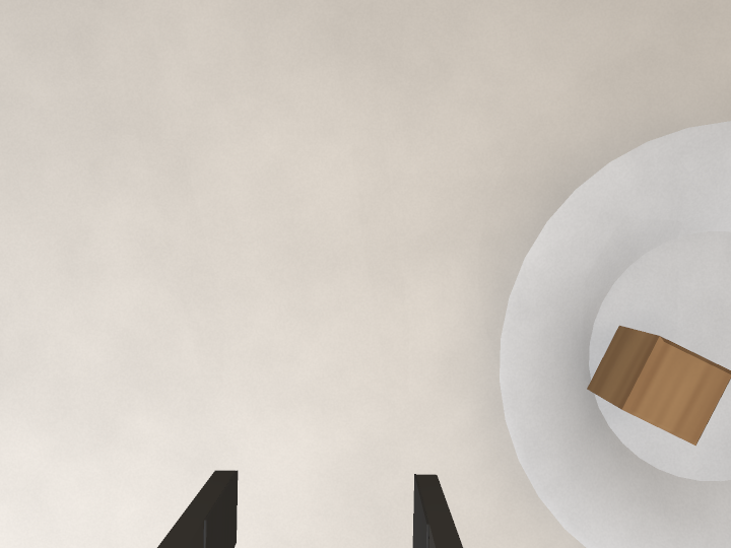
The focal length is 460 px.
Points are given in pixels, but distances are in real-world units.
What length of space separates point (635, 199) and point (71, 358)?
195 millimetres

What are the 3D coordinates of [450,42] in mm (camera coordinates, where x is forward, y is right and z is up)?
(156, 29, 79)

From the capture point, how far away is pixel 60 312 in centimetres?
16.0

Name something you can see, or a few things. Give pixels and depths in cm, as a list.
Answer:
- cube [660, 383]: 13.0 cm
- plate [569, 317]: 14.9 cm

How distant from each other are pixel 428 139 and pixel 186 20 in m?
0.092

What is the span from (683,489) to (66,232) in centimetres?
22.7

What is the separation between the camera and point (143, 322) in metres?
0.160

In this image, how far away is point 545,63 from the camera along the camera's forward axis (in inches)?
6.16

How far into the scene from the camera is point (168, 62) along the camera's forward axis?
0.157 metres

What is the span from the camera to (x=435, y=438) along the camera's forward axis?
0.526 ft

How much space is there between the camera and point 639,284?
0.154 meters

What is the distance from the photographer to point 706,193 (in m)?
0.147

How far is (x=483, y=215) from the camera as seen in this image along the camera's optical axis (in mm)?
158

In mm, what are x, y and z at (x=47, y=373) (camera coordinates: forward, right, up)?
(161, -111, -35)

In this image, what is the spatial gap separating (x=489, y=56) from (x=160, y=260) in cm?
13.2
